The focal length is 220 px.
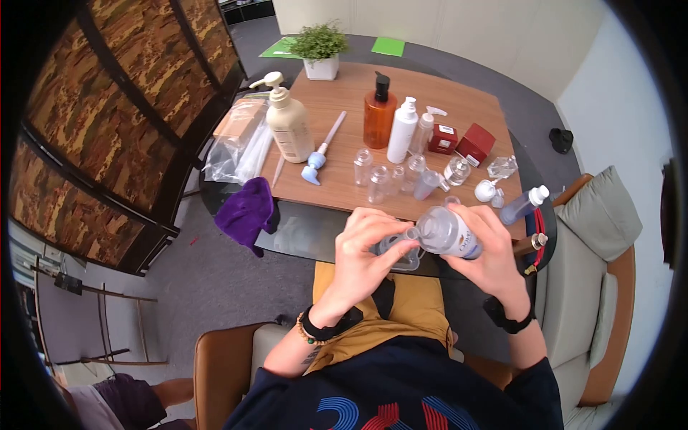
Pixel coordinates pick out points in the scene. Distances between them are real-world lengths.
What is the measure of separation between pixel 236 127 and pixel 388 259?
522 mm

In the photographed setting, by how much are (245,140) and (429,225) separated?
496 mm

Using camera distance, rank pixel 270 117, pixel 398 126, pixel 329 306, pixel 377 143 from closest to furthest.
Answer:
pixel 329 306 < pixel 270 117 < pixel 398 126 < pixel 377 143

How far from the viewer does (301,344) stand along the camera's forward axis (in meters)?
0.311

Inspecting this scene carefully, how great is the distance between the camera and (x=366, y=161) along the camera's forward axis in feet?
1.353

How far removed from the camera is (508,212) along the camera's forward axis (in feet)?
1.401

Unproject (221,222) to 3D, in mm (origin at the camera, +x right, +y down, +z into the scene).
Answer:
(-302, 20, 484)

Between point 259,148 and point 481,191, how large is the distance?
568 mm

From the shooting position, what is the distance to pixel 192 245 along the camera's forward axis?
1094 millimetres

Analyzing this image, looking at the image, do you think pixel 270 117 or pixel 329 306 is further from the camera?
pixel 270 117

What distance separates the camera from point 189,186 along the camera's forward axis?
3.890ft

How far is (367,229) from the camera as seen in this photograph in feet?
0.901

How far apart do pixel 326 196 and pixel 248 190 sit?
184 millimetres

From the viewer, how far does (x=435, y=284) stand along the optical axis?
632mm

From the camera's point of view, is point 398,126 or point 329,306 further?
point 398,126

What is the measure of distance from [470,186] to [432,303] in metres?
0.354

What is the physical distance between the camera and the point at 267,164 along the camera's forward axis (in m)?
0.511

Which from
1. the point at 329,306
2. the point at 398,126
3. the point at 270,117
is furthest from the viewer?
the point at 398,126

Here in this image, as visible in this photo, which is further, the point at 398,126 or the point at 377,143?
the point at 377,143

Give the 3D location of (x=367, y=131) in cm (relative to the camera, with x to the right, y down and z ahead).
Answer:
(5.7, -19.4, 48.4)

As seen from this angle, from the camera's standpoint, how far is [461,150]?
1.646 ft

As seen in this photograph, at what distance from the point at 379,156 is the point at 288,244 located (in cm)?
49.1

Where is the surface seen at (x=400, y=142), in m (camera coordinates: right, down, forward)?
(0.120, -0.153, 0.439)
